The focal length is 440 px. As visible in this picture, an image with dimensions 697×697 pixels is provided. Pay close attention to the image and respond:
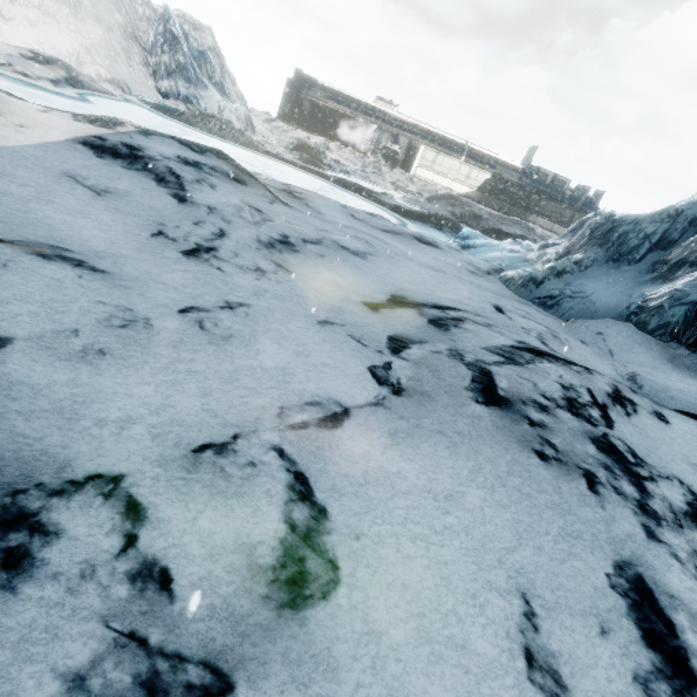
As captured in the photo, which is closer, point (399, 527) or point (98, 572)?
point (98, 572)

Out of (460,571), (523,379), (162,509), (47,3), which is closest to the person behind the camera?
(162,509)

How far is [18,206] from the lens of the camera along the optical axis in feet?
18.1

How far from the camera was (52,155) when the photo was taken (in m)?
7.54

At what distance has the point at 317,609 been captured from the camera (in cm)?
221

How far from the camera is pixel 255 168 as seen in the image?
19.3 m

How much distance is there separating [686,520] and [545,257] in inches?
485

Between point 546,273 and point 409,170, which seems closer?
point 546,273

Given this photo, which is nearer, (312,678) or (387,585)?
(312,678)

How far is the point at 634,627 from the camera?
2.86 meters

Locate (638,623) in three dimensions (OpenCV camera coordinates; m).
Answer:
(1.90, 1.81, 2.90)

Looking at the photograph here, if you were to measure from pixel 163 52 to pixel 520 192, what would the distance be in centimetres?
3206

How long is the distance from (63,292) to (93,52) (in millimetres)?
26952

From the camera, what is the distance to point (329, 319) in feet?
18.7

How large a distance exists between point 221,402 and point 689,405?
8.19 m

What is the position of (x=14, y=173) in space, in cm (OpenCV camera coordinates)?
(-490, -256, 635)

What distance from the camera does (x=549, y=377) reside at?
5693mm

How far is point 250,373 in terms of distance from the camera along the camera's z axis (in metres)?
3.83

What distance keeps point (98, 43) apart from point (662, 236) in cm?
2882

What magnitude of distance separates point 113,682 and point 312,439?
1.95 metres

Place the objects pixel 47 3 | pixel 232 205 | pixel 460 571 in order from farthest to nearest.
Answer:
pixel 47 3
pixel 232 205
pixel 460 571

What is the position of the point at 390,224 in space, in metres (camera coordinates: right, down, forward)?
(1.38, -4.15, 14.76)

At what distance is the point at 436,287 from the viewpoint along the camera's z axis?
9.89m
